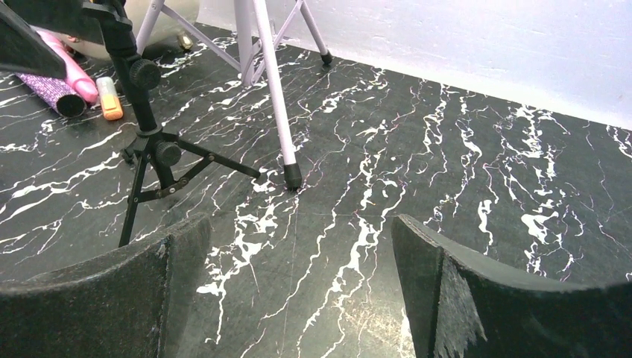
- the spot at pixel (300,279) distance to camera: 0.289 metres
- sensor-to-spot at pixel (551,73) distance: 0.520 metres
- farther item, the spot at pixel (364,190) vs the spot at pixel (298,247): the spot at pixel (364,190)
